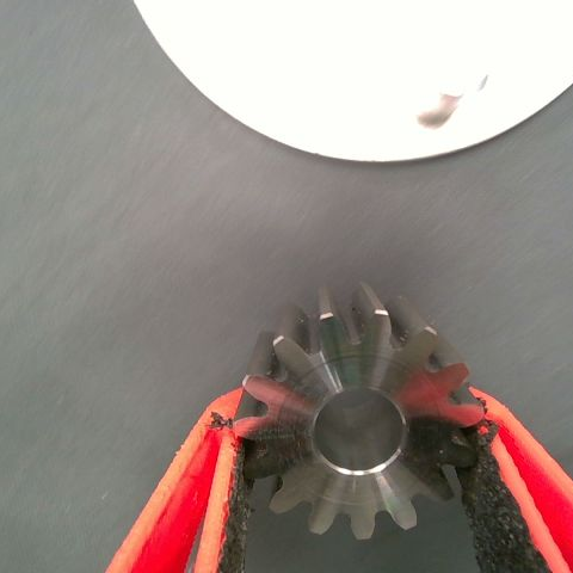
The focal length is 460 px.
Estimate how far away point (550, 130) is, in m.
0.127
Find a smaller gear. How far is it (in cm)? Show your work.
Position in the image: (359, 412)
Edge pixels: (282, 323), (414, 495)
Apparent size = √((414 − 282)² + (495 − 323)²) = 217 px
Actual size ≈ 3.7 cm
Distance = focal length × actual size ÷ apparent size = 460 × 3.7 ÷ 217 = 7.8 cm
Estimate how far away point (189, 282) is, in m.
0.130
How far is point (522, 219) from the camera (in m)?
0.129
